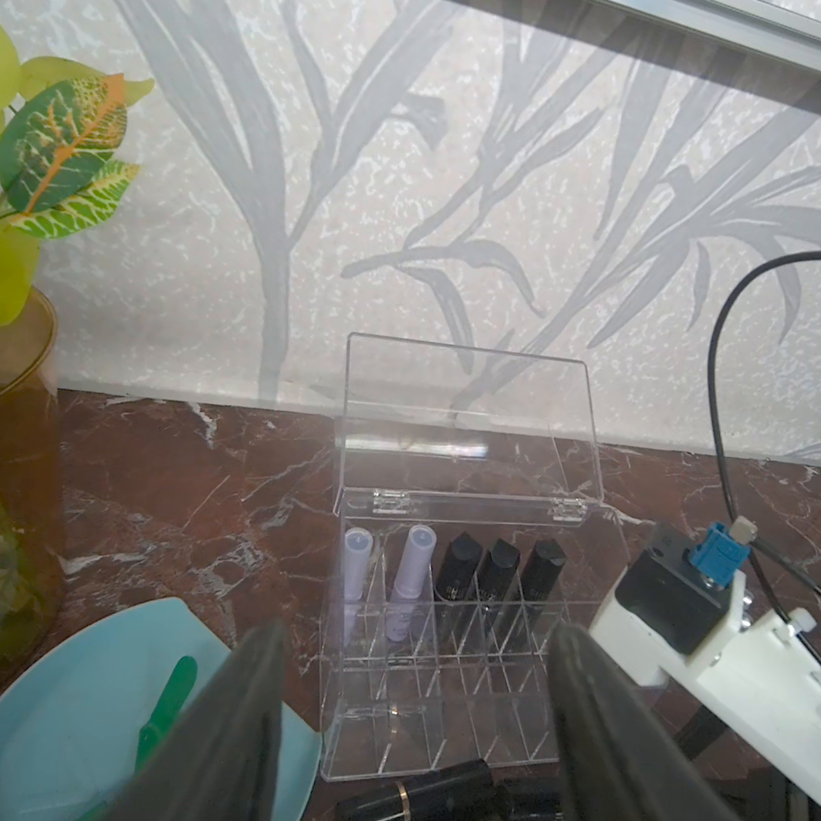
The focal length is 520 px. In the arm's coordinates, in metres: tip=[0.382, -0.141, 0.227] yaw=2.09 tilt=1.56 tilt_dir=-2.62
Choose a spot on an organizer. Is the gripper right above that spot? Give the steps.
Organizer: at (438, 699)
Where the gripper would land: below the picture
Error right in the picture ≈ 0.066 m
Error up in the picture ≈ 0.125 m
Picture right, in the arm's axes = (cos(yaw), sin(yaw)) = (cos(2.09), sin(2.09)) = (-0.496, 0.868)
Picture up, in the arm's axes = (-sin(yaw), cos(yaw)) = (-0.868, -0.496)
Move = error right × picture right + error up × picture up = 0.066 × (-0.496, 0.868) + 0.125 × (-0.868, -0.496) = (-0.141, -0.005) m
Target = tip + move = (0.382, -0.141) + (-0.141, -0.005) = (0.241, -0.146) m
Distance to move = √((-0.141)² + (-0.005)²) = 0.141 m
Lined up (within 0.02 m)? 0.141 ≥ 0.02, so no
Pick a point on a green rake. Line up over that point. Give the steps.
Green rake: at (160, 708)
Where the gripper would land: below the picture
Error right in the picture ≈ -0.084 m
Error up in the picture ≈ 0.097 m
Picture right, in the arm's axes = (cos(yaw), sin(yaw)) = (cos(2.09), sin(2.09)) = (-0.496, 0.868)
Picture up, in the arm's axes = (-sin(yaw), cos(yaw)) = (-0.868, -0.496)
Move = error right × picture right + error up × picture up = -0.084 × (-0.496, 0.868) + 0.097 × (-0.868, -0.496) = (-0.043, -0.121) m
Target = tip + move = (0.382, -0.141) + (-0.043, -0.121) = (0.339, -0.262) m
Distance to move = √((-0.043)² + (-0.121)²) = 0.128 m
Already lined up (within 0.02 m)? 0.128 ≥ 0.02, so no
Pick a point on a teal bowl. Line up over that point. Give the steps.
Teal bowl: at (52, 714)
Where the gripper would land: below the picture
Error right in the picture ≈ -0.134 m
Error up in the picture ≈ 0.090 m
Picture right, in the arm's axes = (cos(yaw), sin(yaw)) = (cos(2.09), sin(2.09)) = (-0.496, 0.868)
Picture up, in the arm's axes = (-sin(yaw), cos(yaw)) = (-0.868, -0.496)
Move = error right × picture right + error up × picture up = -0.134 × (-0.496, 0.868) + 0.090 × (-0.868, -0.496) = (-0.012, -0.161) m
Target = tip + move = (0.382, -0.141) + (-0.012, -0.161) = (0.370, -0.302) m
Distance to move = √((-0.012)² + (-0.161)²) = 0.161 m
Already lined up (within 0.02 m)? 0.161 ≥ 0.02, so no
